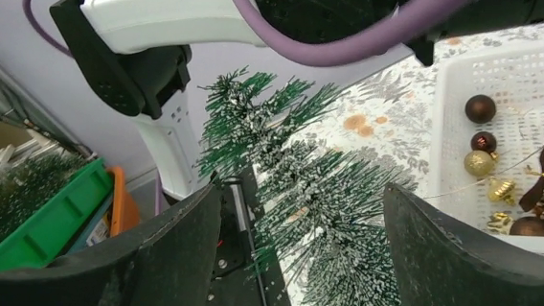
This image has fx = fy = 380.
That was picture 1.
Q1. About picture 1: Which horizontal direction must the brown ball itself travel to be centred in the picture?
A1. left

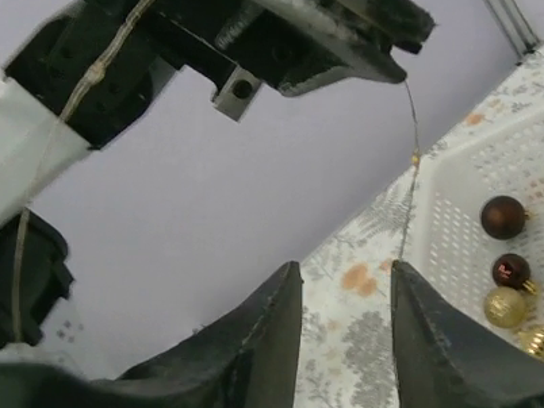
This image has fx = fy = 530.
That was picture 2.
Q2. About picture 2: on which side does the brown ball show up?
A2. right

